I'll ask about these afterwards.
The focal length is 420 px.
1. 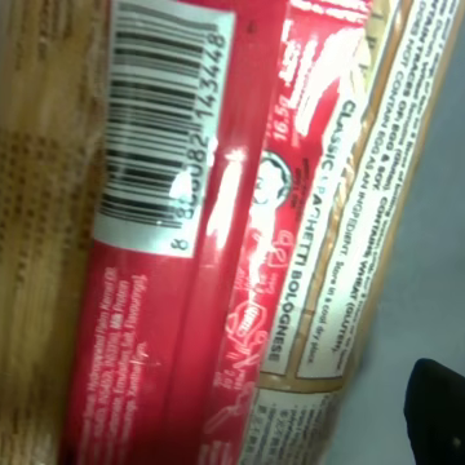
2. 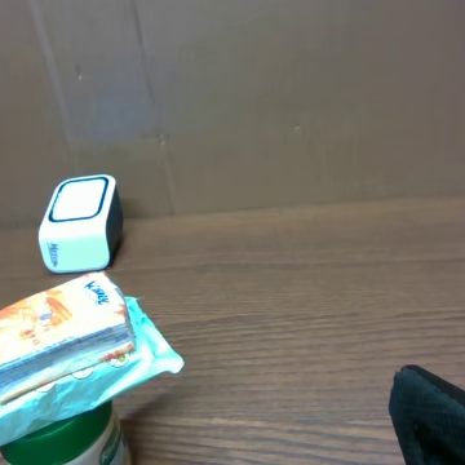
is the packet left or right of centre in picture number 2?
left
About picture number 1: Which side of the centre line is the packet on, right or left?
left
